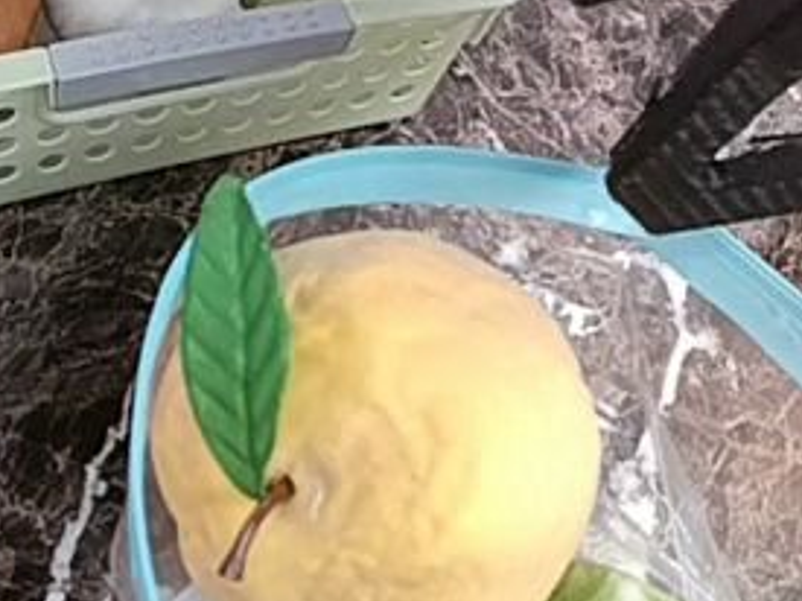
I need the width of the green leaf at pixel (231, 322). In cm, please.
roughly 1.5 centimeters
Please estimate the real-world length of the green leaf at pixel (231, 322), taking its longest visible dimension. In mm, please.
roughly 45 millimeters
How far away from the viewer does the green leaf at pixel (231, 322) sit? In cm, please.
roughly 14.4 centimeters
